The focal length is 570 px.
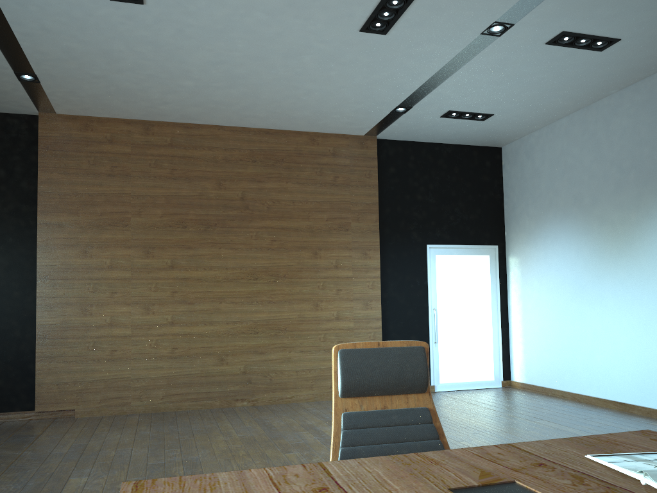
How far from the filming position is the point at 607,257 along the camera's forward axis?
681cm

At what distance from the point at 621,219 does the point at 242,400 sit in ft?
16.8

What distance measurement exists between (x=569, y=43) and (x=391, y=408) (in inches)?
184

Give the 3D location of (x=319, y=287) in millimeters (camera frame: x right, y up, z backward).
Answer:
(-119, -199, -7817)

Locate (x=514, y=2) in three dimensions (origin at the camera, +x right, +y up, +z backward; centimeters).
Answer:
(152, 220, -463)

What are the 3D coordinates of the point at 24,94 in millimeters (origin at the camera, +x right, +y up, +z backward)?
(-3410, 1998, -6379)

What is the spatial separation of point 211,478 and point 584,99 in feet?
22.5

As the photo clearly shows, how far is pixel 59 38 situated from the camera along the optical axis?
510cm

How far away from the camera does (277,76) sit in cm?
601

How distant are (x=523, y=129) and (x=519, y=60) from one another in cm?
244

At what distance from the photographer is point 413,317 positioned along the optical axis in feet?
27.2

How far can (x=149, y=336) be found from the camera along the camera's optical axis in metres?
7.15

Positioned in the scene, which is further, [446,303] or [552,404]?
[446,303]

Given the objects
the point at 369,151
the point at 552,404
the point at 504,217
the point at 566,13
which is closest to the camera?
the point at 566,13

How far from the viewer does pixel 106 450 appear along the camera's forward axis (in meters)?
5.17

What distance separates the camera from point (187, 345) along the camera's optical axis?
23.8 feet

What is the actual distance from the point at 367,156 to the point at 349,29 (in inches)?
125

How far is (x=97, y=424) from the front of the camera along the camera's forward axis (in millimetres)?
6394

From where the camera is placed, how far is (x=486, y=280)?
870 centimetres

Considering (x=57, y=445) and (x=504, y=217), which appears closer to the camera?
(x=57, y=445)

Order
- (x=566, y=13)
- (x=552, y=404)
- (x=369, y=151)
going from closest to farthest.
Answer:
(x=566, y=13) < (x=552, y=404) < (x=369, y=151)

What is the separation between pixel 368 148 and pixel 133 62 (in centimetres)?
358

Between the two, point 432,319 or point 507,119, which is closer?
point 507,119
